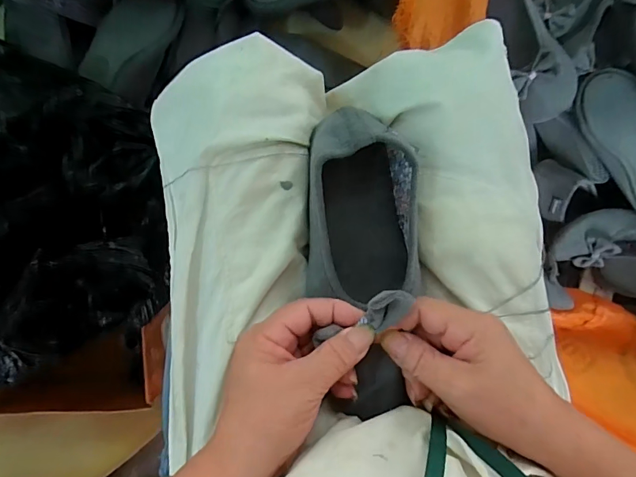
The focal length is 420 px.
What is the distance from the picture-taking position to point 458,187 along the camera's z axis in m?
0.335

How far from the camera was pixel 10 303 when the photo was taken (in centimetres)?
44.6

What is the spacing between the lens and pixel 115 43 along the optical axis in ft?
1.991

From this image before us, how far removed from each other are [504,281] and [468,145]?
0.112 meters

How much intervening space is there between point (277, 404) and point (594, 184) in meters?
0.694

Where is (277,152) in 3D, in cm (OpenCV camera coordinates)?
(-3.2, -6.8, 33.3)

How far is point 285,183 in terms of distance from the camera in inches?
13.06

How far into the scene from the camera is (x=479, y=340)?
0.874 ft

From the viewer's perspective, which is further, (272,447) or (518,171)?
(518,171)

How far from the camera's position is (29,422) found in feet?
2.275

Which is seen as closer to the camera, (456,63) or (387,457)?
(387,457)

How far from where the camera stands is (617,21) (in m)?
0.681

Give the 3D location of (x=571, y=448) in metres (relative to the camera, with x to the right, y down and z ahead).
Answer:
(0.147, 0.121, 0.245)

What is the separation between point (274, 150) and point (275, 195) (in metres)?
0.035

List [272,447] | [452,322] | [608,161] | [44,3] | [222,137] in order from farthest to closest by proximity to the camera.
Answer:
[608,161]
[44,3]
[222,137]
[452,322]
[272,447]

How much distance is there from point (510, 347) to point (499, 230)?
0.101m

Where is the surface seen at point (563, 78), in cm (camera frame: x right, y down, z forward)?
(36.0, -23.4, 62.1)

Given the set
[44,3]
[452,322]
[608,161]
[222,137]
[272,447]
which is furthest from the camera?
[608,161]

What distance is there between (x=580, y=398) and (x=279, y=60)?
75.2cm

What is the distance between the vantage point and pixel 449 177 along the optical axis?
0.336 m

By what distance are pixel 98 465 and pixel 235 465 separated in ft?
2.146

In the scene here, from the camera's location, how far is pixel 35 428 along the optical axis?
69.7cm

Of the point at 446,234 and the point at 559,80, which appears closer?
the point at 446,234
